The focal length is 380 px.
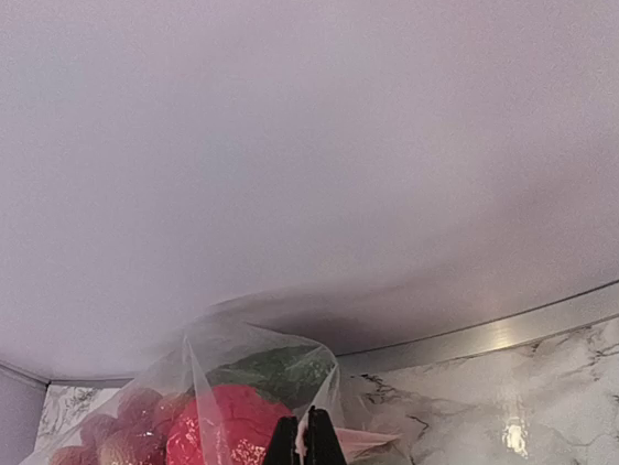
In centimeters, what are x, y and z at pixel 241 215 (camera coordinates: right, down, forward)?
(-2.9, -0.7, 15.9)

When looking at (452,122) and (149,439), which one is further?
(149,439)

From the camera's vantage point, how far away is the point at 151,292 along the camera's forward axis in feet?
0.746

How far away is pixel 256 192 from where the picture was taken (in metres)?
0.147

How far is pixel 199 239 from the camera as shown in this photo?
0.575ft

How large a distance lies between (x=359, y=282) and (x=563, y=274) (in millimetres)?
115

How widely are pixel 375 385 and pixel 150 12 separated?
25.0cm

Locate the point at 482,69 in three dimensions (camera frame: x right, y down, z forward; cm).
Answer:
(5.0, -4.7, 9.6)

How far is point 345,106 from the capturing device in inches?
4.40

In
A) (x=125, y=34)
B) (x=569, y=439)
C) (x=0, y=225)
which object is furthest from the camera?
(x=0, y=225)

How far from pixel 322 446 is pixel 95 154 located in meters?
0.132

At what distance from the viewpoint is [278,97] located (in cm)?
11.1

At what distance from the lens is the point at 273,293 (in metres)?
0.213

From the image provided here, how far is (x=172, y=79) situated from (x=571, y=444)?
25.2 cm

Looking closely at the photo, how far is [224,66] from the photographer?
0.336 ft

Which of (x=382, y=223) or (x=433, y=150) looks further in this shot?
(x=382, y=223)

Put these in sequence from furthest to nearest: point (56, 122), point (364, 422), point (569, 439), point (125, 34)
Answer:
point (364, 422)
point (569, 439)
point (56, 122)
point (125, 34)

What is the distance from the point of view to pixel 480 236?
157 millimetres

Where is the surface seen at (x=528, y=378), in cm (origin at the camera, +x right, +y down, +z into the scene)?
(13.0, 8.5, 18.8)

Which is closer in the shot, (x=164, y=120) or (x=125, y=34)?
(x=125, y=34)

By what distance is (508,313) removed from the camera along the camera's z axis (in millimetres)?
213

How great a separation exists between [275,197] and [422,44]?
0.080m

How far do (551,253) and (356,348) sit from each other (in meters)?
0.156
